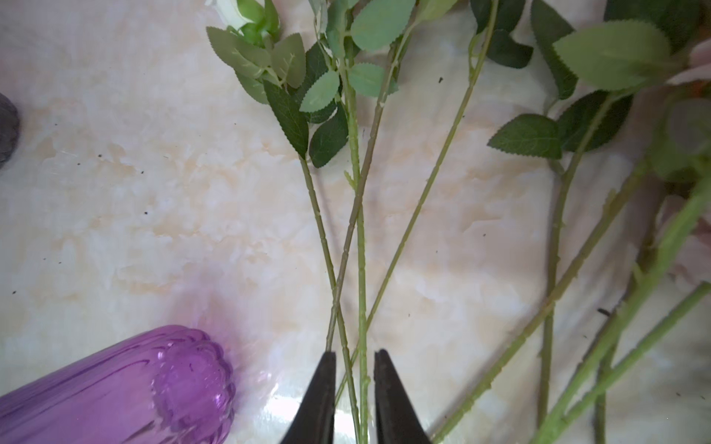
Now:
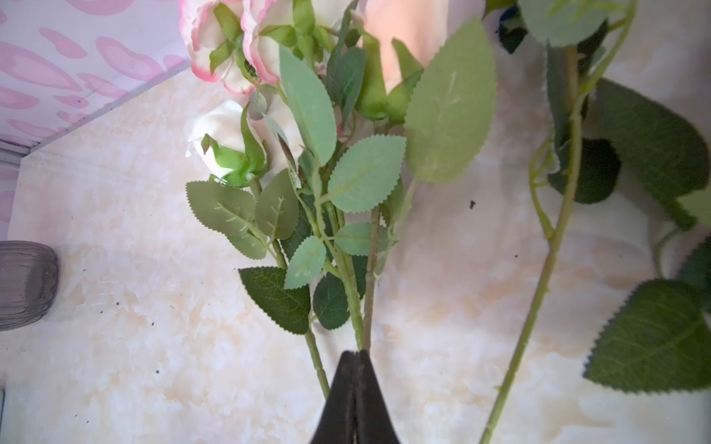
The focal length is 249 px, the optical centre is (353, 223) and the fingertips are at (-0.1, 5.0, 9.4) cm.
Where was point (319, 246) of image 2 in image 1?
[334, 79]
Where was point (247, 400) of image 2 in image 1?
[239, 228]
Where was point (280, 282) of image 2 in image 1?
[296, 107]
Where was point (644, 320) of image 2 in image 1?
[526, 125]
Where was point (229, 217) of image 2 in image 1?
[245, 63]
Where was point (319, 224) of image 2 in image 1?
[337, 59]
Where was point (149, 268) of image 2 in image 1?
[140, 123]
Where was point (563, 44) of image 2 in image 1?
out of view
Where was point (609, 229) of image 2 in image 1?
[521, 100]
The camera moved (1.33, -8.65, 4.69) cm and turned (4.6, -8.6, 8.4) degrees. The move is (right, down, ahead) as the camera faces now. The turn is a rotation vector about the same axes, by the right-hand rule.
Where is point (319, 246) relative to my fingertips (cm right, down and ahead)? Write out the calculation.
In image 1: (334, 79)
Lens distortion: small, but non-square pixels can throw off triangulation
Estimated depth ≈ 13.0 cm
Right of the camera = (x - centre x) * depth / focal length = (319 - 353) * 13.0 / 249 = -1.8 cm
Down from the camera = (y - centre y) * depth / focal length = (246 - 223) * 13.0 / 249 = 1.2 cm
From the fingertips = (right, down, depth) - fingertips = (-1.8, 1.2, 13.0) - (-0.1, 5.0, 9.4) = (-1.7, -3.8, 3.6) cm
Between the fingers? no
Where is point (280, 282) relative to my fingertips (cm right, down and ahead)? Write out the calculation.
In image 1: (296, 107)
Lens distortion: small, but non-square pixels can throw off triangulation
Estimated depth ≈ 13.7 cm
Right of the camera = (x - centre x) * depth / focal length = (280 - 353) * 13.7 / 249 = -4.0 cm
Down from the camera = (y - centre y) * depth / focal length = (282 - 223) * 13.7 / 249 = 3.2 cm
From the fingertips = (right, down, depth) - fingertips = (-4.0, 3.2, 13.7) - (-0.1, 5.0, 9.4) = (-3.9, -1.8, 4.3) cm
Between the fingers? no
